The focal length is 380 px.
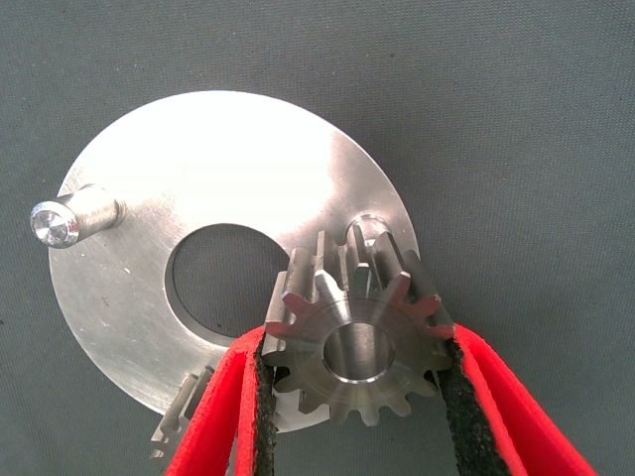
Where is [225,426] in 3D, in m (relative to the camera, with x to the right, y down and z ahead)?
(-0.018, 0.034, 0.072)

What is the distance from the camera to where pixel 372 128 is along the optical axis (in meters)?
0.13

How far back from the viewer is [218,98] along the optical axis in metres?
0.12

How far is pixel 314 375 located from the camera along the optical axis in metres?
0.08

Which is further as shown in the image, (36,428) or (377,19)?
(36,428)

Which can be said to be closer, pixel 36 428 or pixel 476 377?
pixel 476 377

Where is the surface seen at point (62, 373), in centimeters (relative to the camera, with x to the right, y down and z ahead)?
(-11.1, 5.6, 16.4)

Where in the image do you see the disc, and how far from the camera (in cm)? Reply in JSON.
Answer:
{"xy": [198, 188], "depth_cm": 13.0}

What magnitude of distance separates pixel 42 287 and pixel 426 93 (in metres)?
0.16

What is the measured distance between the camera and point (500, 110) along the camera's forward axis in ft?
0.41

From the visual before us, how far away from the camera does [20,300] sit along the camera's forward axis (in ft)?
0.50

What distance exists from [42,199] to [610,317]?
0.22 m

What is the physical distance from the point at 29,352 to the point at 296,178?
13.9cm

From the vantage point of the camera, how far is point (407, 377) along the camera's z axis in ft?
0.27

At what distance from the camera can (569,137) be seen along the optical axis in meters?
0.13

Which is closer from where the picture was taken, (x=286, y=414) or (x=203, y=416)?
(x=203, y=416)

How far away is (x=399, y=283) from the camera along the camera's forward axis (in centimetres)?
7.5

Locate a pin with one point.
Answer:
[370, 230]

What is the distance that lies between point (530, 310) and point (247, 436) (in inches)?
4.99
